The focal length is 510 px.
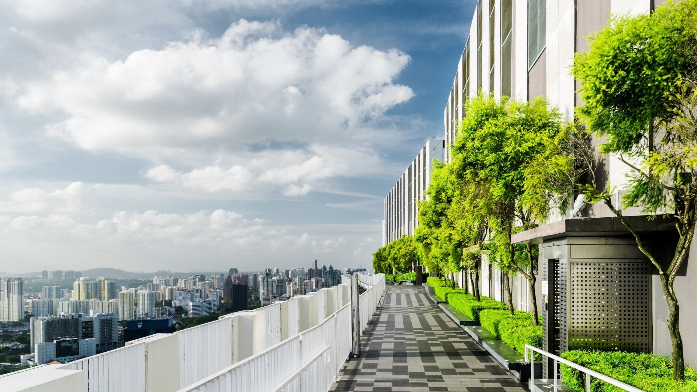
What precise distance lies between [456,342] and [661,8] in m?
11.1

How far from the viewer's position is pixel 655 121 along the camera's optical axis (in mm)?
7594

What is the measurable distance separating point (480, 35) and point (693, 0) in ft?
69.4

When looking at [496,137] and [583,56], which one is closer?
[583,56]

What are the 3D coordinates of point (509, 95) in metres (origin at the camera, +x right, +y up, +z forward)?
(6.05, 3.78, 18.98)

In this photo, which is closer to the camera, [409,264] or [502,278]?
[502,278]

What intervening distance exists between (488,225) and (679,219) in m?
10.4

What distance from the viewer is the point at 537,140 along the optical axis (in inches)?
455

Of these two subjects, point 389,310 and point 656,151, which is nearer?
point 656,151

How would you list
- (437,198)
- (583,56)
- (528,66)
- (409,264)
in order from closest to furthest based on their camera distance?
(583,56) → (528,66) → (437,198) → (409,264)

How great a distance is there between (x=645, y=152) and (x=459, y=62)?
2690 cm

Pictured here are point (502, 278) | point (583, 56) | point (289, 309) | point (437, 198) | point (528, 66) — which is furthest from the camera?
point (437, 198)

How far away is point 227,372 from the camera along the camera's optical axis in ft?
12.7

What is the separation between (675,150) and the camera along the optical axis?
6.16 m

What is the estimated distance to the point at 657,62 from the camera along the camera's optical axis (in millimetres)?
5793

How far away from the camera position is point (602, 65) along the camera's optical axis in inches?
237

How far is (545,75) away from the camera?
1448 centimetres

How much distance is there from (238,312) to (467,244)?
14.4 meters

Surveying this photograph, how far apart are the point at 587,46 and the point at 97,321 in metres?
13.0

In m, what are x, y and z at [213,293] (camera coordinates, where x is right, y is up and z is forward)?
(-6.98, -5.05, 26.14)

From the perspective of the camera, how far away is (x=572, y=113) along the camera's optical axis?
484 inches

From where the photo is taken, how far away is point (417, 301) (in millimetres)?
32875

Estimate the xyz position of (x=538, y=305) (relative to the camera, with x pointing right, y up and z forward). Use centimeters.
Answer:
(610, -351, 1627)
